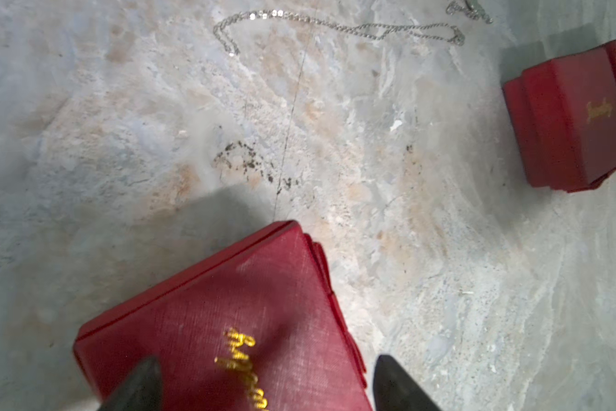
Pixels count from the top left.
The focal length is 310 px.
Query: How much should the claw move across and up or down to aim at the red jewelry box seen at x=564, y=99? Give it in millimetres. No need to be exact. Number only. Positive means right and down.
Result: [204, -45]
Query: Along the line the hand is pointing, how far ahead of the fingertips does the red jewelry box seen at x=564, y=99 lie? Give it in millimetres. No need to be exact. Number only.
Result: 152
